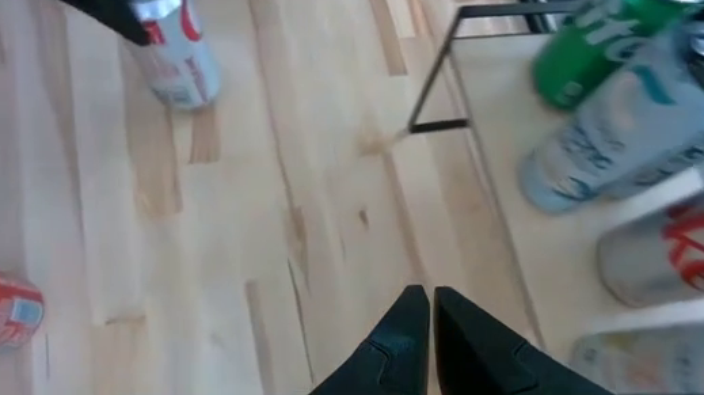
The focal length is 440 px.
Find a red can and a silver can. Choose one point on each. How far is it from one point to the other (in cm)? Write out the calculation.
Red can: at (3, 299), depth: about 32.0 cm
Silver can: at (688, 87), depth: about 19.6 cm
Offset across the image: about 43.6 cm
Depth offset = 32.0 - 19.6 = 12.4 cm
Straight-line distance = sqrt(offset across the image^2 + depth offset^2) = sqrt(43.6^2 + 12.4^2) = 45.3 cm
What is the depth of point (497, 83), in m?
0.363
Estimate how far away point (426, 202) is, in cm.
48.1
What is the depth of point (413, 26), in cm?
54.2
